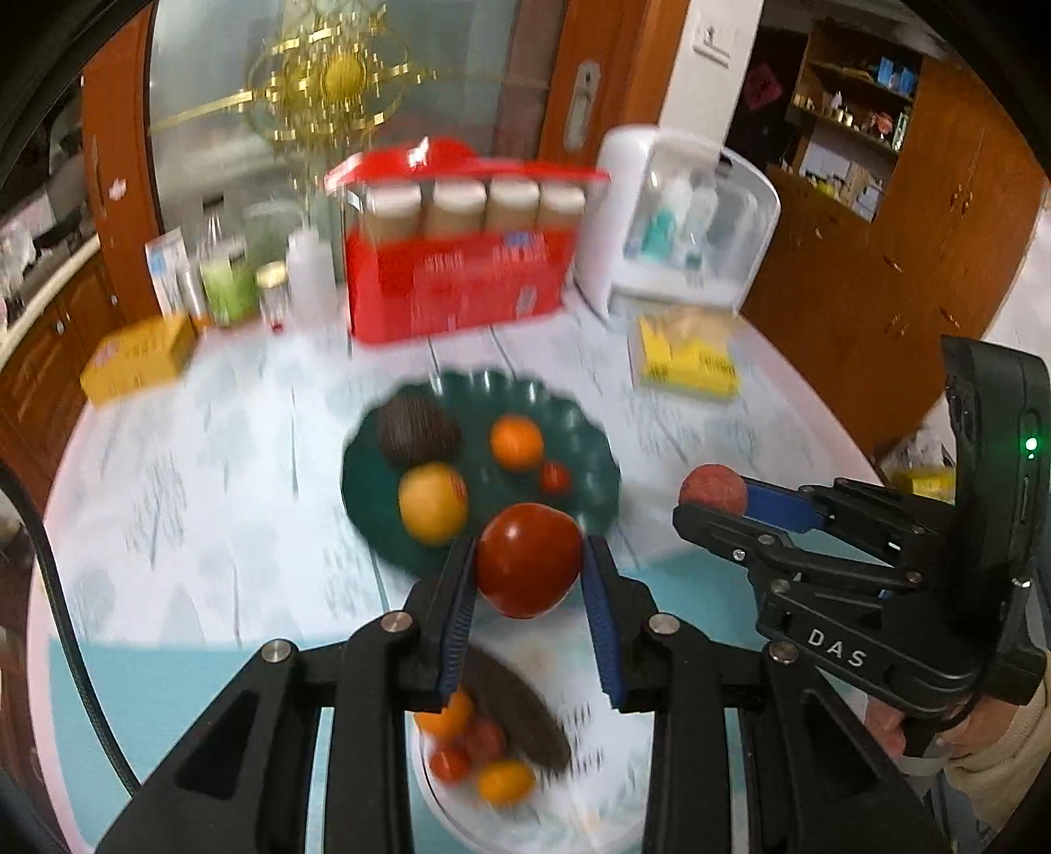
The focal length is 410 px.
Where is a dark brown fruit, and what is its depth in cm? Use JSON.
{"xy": [414, 428], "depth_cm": 31.1}
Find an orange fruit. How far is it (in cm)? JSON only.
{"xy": [516, 440], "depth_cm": 34.0}
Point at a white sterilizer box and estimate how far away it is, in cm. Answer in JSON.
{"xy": [684, 223], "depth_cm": 50.4}
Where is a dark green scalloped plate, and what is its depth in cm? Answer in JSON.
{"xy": [476, 399], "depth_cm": 40.3}
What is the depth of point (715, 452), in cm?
42.5
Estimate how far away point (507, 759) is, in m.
0.197
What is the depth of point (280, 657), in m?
0.062
